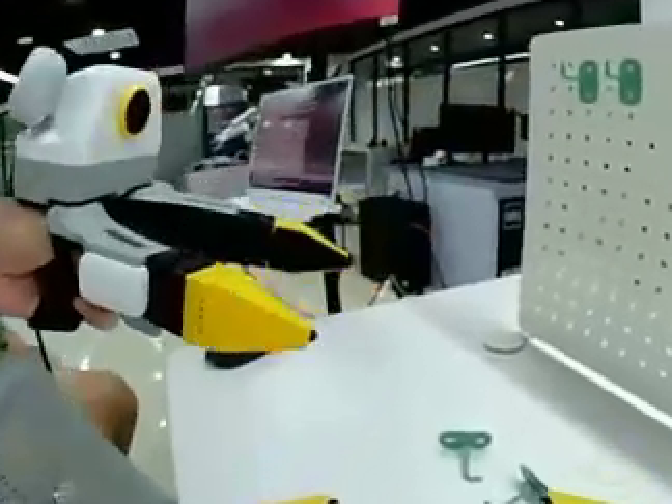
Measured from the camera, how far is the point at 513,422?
356 mm

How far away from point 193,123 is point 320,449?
18.701 ft

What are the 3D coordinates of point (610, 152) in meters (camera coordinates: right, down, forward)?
(0.250, -0.101, 0.345)

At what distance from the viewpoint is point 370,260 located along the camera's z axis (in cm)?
292.5

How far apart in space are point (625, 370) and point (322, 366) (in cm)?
33.0

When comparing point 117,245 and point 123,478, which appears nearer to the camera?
point 117,245

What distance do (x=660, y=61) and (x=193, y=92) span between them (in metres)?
5.83

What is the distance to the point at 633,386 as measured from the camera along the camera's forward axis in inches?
13.50

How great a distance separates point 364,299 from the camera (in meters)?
2.67

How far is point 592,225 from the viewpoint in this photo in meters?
0.38

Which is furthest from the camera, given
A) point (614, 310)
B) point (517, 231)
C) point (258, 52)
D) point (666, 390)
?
point (517, 231)

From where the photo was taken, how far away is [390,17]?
1.875 feet

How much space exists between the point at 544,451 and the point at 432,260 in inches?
97.54

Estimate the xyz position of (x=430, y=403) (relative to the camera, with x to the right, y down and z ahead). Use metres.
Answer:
(0.089, 0.148, 0.402)

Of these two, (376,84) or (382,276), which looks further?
(376,84)

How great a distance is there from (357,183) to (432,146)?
2.14m

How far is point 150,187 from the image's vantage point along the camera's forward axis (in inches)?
9.37

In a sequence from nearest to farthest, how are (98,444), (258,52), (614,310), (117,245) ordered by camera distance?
(117,245) < (98,444) < (614,310) < (258,52)

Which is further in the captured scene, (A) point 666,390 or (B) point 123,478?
(A) point 666,390

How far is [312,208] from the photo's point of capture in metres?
0.80

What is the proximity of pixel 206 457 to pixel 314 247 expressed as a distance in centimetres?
23.4

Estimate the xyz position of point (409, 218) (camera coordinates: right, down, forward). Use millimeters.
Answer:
(447, -205, 2664)

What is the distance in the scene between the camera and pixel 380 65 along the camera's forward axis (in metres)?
5.24
